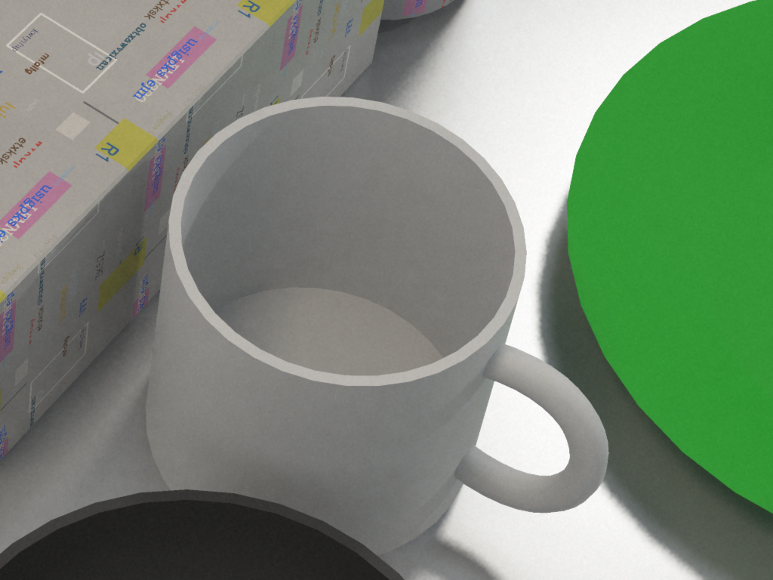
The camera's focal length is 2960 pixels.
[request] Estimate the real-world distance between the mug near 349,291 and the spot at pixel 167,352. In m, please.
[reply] 0.089 m
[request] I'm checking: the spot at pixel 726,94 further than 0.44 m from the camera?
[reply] yes
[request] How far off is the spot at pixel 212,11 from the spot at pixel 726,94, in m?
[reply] 0.176 m
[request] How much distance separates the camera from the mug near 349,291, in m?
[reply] 0.832 m
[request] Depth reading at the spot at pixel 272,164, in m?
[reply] 0.781 m
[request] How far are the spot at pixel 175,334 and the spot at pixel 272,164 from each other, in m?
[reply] 0.061 m
